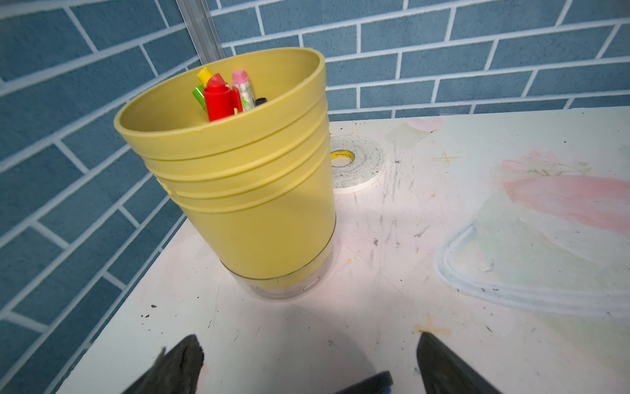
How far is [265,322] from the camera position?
18.5 centimetres

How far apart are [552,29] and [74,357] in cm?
68.6

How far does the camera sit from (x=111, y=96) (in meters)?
0.28

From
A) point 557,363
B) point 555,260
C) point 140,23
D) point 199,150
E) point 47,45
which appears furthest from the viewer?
point 140,23

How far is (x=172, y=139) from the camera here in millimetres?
89

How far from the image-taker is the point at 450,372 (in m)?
0.07

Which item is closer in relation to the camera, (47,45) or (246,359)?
(246,359)

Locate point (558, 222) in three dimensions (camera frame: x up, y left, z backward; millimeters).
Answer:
(-9, -231, -203)

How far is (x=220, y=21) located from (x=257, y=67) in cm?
30.5

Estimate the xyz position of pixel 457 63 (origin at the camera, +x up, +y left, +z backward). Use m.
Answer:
(0.208, -0.226, -0.333)

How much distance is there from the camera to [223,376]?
165mm

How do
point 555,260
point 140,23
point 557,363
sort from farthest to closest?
point 140,23
point 555,260
point 557,363

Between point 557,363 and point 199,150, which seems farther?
point 557,363

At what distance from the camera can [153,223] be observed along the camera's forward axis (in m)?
0.33

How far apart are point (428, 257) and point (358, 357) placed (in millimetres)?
102

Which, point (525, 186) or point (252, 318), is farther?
point (525, 186)

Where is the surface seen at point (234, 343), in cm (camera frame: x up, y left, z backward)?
(-9.9, 5.9, -17.8)

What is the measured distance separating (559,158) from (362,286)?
0.920 feet

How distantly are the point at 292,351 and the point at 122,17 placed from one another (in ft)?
1.41

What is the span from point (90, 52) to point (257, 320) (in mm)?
344

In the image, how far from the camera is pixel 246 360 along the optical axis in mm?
169

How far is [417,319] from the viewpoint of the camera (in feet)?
0.56

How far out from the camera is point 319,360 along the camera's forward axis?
161 mm
